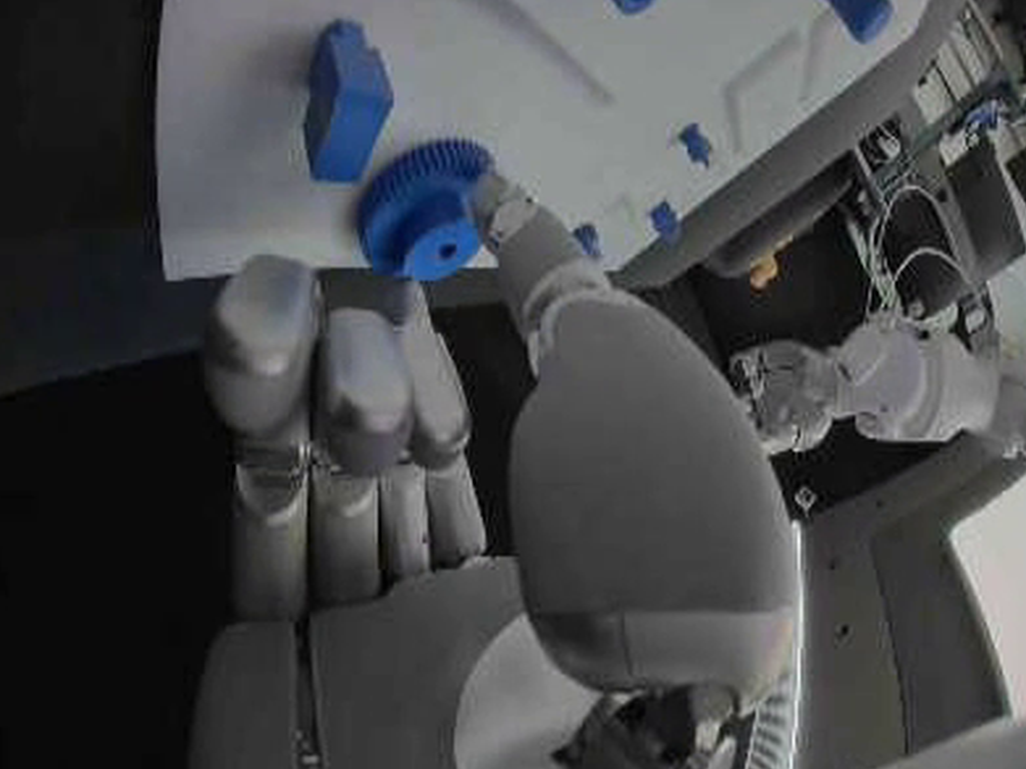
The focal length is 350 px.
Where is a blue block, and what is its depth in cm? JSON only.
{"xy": [347, 98], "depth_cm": 5.7}
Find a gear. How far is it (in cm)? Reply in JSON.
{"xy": [423, 211], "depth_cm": 11.8}
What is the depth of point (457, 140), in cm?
11.6
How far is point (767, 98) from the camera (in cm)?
15.2
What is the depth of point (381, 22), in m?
0.067
